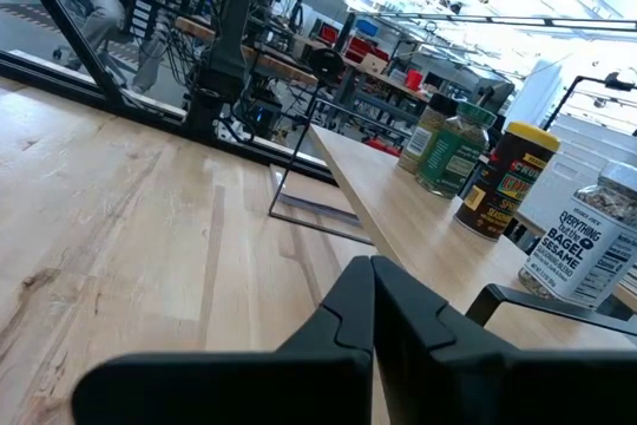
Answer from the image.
Input: Would you say the green jar near (459, 145) is left or right of the gripper? Reply in plain English.
Output: Relative to the gripper, the green jar near (459, 145) is on the right.
Input: Estimate the distance between the fingertips and the yellow lid near (527, 131). No need to be exact. Reply in plain English.
Output: The gap from the gripper tips to the yellow lid near (527, 131) is around 31 cm.
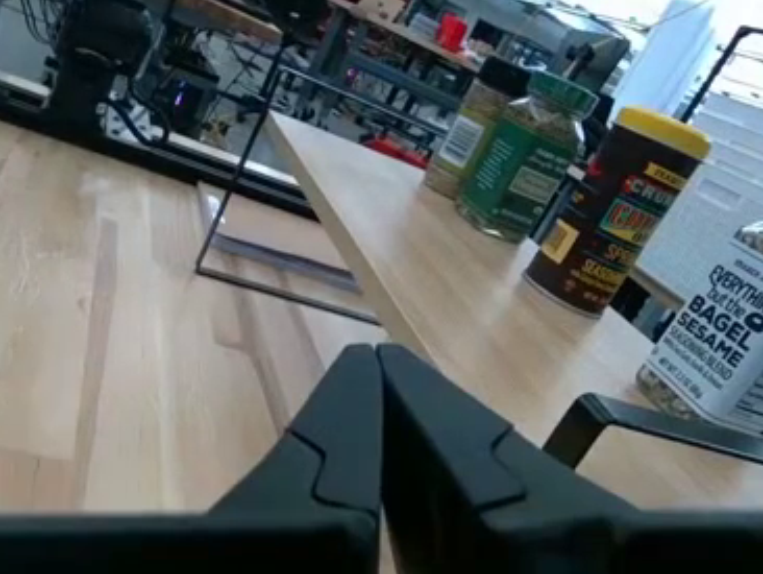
Input: Would you say the yellow lid is left or right of the gripper? Reply in plain English.
Output: Relative to the gripper, the yellow lid is on the right.
Input: Estimate the distance between the fingertips and the green jar near (532, 149). No need to be exact. Reply in plain English.
Output: The gap from the gripper tips to the green jar near (532, 149) is around 36 cm.
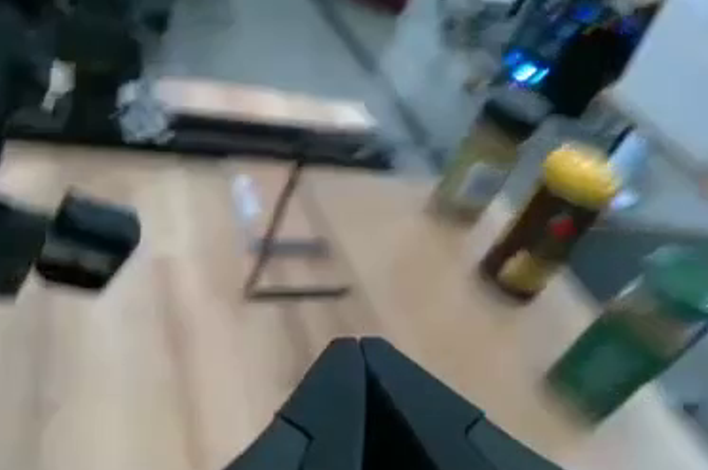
Input: Would you say the green jar near (672, 302) is left or right of the gripper? Reply in plain English.
Output: Relative to the gripper, the green jar near (672, 302) is on the right.
